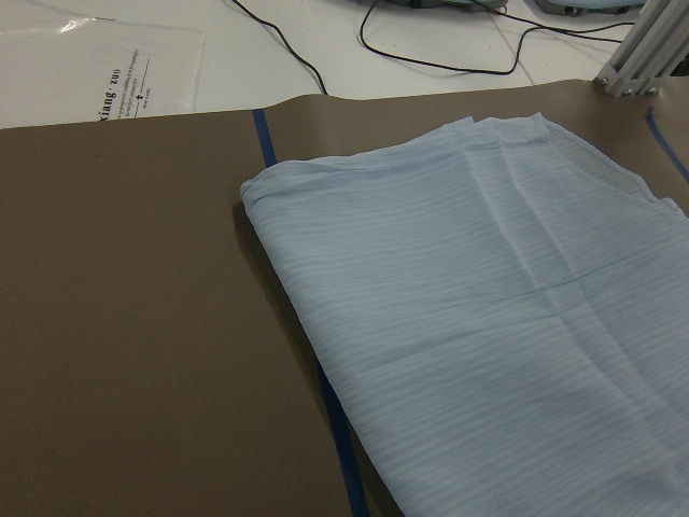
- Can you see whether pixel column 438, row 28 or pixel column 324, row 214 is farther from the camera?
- pixel column 438, row 28
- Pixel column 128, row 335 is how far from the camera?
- ~13.1 in
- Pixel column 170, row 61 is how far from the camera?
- ~24.2 in
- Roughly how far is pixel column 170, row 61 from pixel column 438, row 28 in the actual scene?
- ~15.2 in
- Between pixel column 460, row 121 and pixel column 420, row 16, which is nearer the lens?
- pixel column 460, row 121
